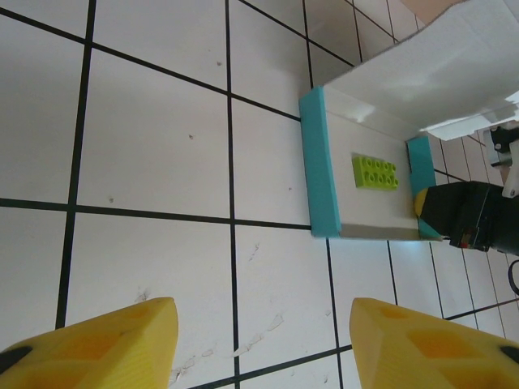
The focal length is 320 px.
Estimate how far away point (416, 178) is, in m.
0.40
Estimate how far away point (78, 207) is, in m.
0.17
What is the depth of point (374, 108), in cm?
33.4
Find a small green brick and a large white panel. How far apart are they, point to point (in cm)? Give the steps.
Small green brick: pixel (376, 173), depth ≈ 34.2 cm
Large white panel: pixel (421, 74), depth ≈ 27.6 cm
Difference in the image plane ≈ 8.4 cm
Depth difference = 34.2 − 27.6 = 6.6 cm
Straight-line distance = √(difference in the image plane² + depth difference²) = √(8.4² + 6.6²) = 10.7 cm
